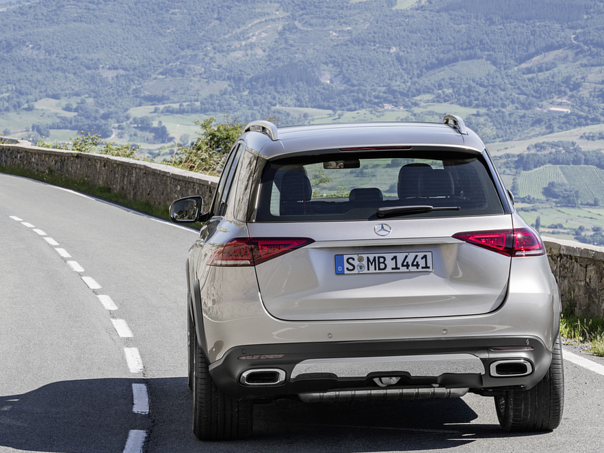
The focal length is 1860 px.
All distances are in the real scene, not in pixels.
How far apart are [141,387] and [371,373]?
403cm

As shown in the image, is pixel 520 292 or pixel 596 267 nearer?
pixel 520 292

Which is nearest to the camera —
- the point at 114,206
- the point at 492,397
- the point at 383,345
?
the point at 383,345

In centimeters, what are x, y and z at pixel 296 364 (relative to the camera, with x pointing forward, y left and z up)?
(880, 3, -65)

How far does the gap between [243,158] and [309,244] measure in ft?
5.94

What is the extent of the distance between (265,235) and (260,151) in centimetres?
76

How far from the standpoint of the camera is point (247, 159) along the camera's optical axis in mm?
10093

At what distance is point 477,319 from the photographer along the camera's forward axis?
8909 mm

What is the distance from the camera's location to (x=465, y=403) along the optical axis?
11.7 meters

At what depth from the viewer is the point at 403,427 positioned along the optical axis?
10.6 m

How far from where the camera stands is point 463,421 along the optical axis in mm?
10765

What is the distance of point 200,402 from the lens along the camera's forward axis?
968 cm

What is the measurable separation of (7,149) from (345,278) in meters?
58.1

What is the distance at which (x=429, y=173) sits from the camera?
9.50 metres

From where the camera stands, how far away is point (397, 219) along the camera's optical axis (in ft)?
29.4

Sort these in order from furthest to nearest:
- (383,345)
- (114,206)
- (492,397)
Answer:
(114,206), (492,397), (383,345)

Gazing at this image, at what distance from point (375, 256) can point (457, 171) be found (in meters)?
0.82

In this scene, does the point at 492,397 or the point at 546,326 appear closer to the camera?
the point at 546,326

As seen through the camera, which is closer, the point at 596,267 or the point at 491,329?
the point at 491,329

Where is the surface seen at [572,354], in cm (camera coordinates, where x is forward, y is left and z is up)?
(1423, -207, -98)

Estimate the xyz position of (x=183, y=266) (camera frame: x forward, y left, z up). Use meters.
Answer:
(24.30, 1.54, -0.52)

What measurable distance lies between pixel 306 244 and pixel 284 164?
0.69 metres

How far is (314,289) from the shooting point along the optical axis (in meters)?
8.80
